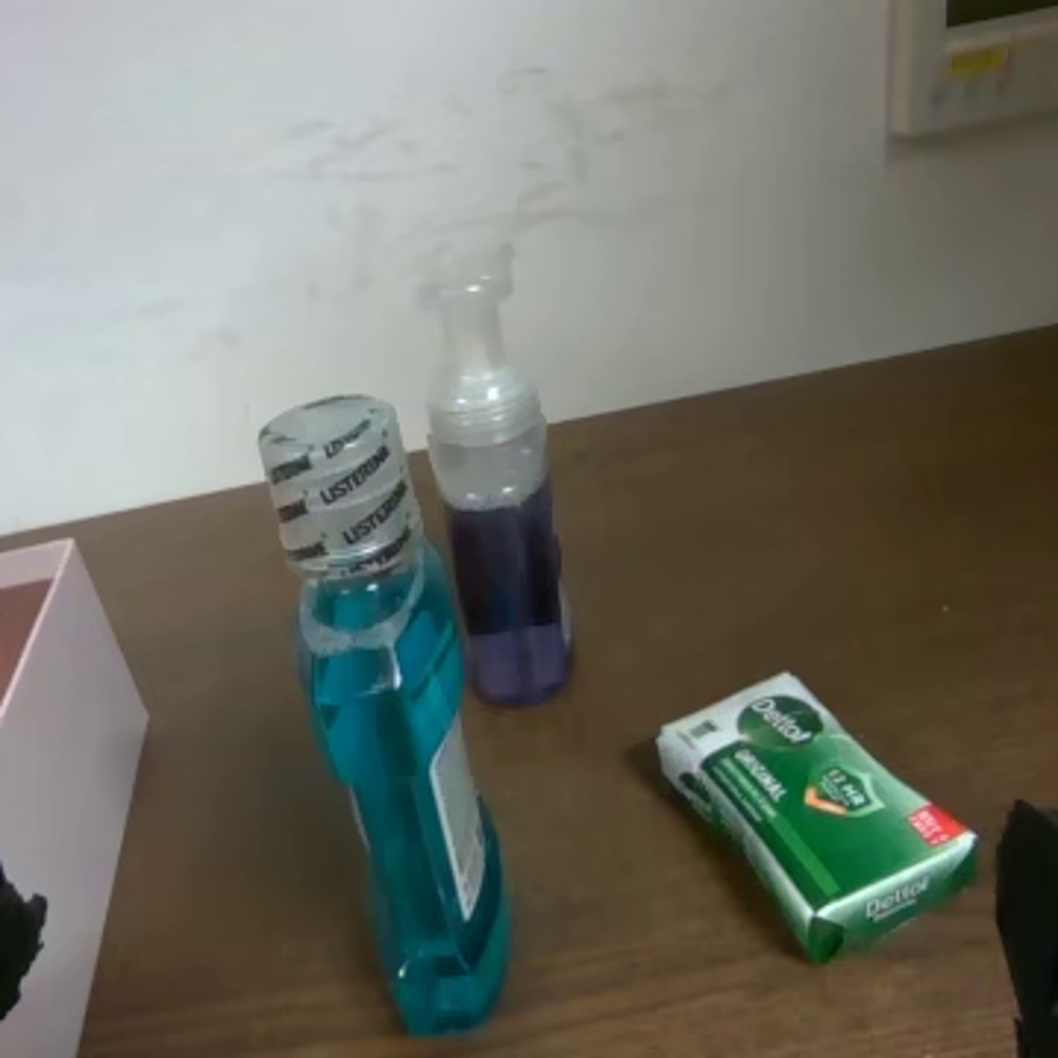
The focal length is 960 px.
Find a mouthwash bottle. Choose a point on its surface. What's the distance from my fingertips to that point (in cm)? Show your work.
Where the fingertips would meet: pixel (459, 875), depth: about 9.5 cm
Mouthwash bottle: pixel (383, 656), depth: about 21.2 cm
Forward = object depth - fingertip depth = 21.2 - 9.5 = 11.7 cm
Right of the fingertips: about -1.7 cm
Down from the fingertips: about -0.6 cm
Total distance = sqrt(forward^2 + right^2 + down^2) = sqrt(11.7^2 + (-1.7)^2 + (-0.6)^2) = 11.8 cm
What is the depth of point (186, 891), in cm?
33.1
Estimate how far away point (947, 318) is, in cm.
61.3
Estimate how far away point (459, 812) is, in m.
0.243
